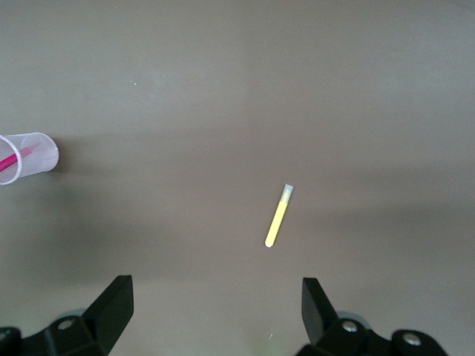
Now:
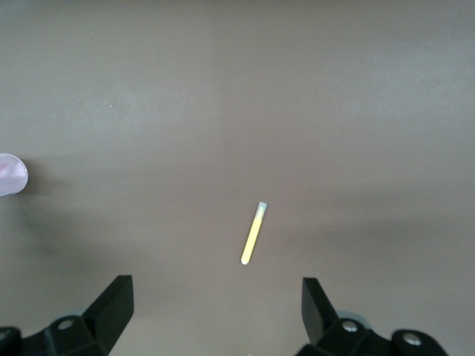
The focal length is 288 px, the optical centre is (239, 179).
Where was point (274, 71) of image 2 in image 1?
[305, 44]
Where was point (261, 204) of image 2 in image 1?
[287, 186]
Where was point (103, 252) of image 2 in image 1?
[129, 230]
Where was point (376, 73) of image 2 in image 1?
[421, 45]
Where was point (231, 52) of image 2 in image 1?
[259, 24]
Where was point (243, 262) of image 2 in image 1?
[267, 245]
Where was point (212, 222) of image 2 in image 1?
[236, 204]
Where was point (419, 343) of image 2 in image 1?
on the gripper
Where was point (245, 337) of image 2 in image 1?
[267, 318]
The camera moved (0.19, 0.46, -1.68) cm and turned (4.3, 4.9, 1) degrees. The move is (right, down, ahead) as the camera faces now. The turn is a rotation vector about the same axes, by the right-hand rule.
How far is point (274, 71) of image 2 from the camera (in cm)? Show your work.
In image 1: (305, 44)
Lens distortion: small
Corrected for the turn = (305, 44) rotated by (-4.3, -4.9, -1) degrees = (276, 70)
Shift in x = 276 - 274 = 2 px, too small to triangulate
Depth by eye ≈ 54.1 cm
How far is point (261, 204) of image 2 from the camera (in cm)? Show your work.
In image 1: (287, 186)
Lens distortion: small
Corrected for the turn = (287, 186) rotated by (-4.3, -4.9, -1) degrees = (262, 207)
Shift in y = 207 - 204 = 3 px, too small to triangulate
Depth by eye ≈ 57.2 cm
